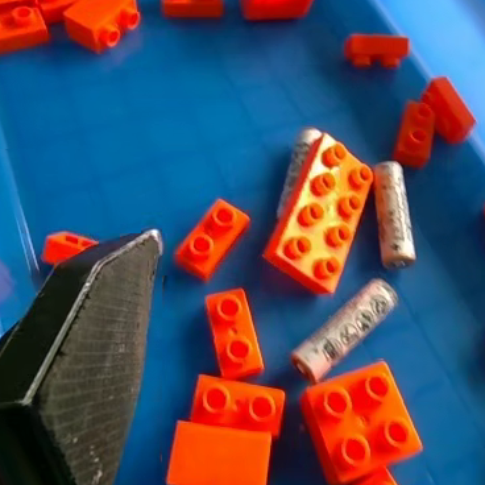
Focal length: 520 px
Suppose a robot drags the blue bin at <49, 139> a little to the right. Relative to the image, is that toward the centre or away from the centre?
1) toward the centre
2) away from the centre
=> 1)
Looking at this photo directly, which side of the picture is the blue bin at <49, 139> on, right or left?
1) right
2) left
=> 2)
